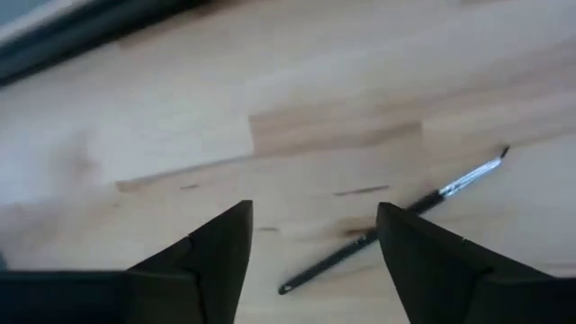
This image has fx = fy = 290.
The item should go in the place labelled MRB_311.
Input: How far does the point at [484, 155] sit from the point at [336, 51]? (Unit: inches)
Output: 3.5 inches
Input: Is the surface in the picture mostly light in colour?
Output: Yes, the surface is mostly light in colour.
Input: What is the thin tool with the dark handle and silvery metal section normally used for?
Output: Painting fine details
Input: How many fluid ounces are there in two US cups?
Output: There are 16 US fluid ounces in two US cups.
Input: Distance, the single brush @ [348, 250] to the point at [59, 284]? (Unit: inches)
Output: 5.7 inches
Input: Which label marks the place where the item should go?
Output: The item should go in the place labelled MRB_311.
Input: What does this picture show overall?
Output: A thin paintbrush lies on a pale wooden surface near two black gripper fingers, with a dark-edged object partly visible at the top left.
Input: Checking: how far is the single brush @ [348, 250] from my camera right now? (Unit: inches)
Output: 6.4 inches
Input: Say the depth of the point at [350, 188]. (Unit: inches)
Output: 6.3 inches
